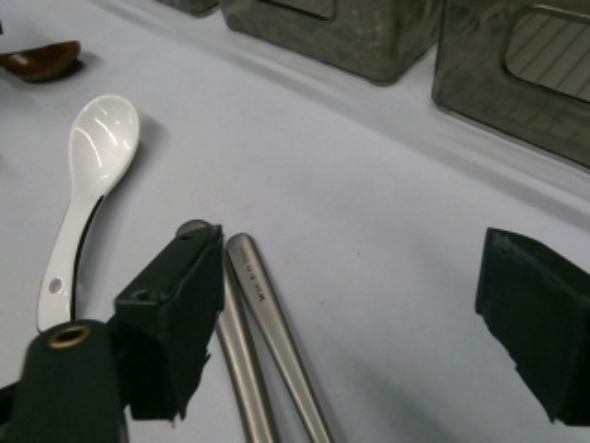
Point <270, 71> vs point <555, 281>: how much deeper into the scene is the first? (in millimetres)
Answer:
187 mm
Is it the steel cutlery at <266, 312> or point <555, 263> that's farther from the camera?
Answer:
the steel cutlery at <266, 312>
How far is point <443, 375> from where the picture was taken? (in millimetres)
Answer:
135 mm
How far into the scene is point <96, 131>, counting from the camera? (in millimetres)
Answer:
225 mm
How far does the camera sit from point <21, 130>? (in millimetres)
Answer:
271 mm
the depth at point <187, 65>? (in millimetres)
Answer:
280 mm
